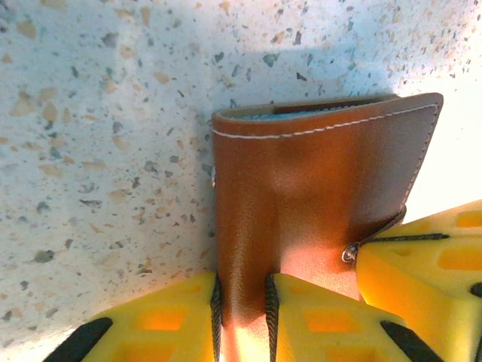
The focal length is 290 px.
To center the brown leather cover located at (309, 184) on the gripper's axis, what sideways and vertical motion is required (mm)? No need to be exact.
Answer:
16 to the right; 38 up
